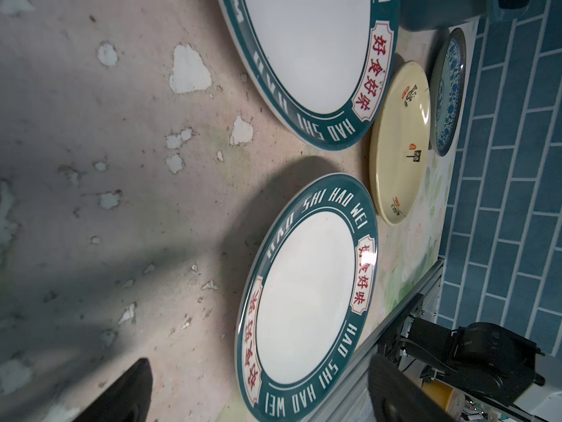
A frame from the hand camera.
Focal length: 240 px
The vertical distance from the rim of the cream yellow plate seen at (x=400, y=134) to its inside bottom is 1.5 cm.
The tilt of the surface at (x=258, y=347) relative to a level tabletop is 23°.
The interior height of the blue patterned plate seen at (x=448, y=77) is 1.4 cm.
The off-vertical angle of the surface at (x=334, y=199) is 66°.
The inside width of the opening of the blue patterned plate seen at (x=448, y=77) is 13.5 cm.
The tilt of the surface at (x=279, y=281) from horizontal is 3°.
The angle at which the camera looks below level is 42°.
